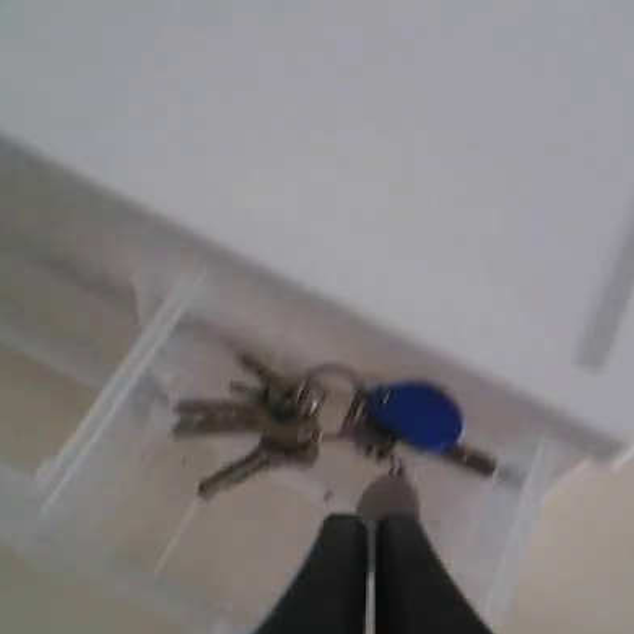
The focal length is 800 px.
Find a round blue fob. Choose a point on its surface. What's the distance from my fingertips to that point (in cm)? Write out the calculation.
Where the fingertips would meet: at (382, 568), depth ≈ 12.0 cm
Round blue fob: at (415, 410), depth ≈ 29.3 cm
Ahead = object depth - fingertip depth = 29.3 - 12.0 = 17.3 cm
Right of the fingertips ≈ 1.1 cm
Down from the fingertips ≈ -1.2 cm
Total distance = √(ahead² + right² + down²) = √(17.3² + 1.1² + (-1.2)²) = 17.4 cm
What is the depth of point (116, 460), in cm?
43.6
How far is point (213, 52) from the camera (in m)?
0.284
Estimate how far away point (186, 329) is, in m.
0.333
